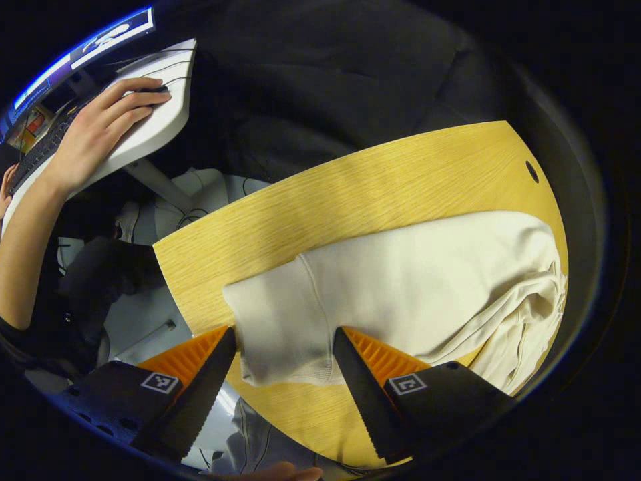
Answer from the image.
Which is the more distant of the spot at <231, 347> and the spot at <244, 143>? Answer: the spot at <244, 143>
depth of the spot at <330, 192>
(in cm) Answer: 15.3 cm
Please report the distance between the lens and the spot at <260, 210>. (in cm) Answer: 14.2 cm
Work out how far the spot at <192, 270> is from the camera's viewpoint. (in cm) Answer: 12.6 cm
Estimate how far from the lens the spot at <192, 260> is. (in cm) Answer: 12.7 cm
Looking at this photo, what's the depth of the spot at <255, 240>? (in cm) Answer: 13.8 cm
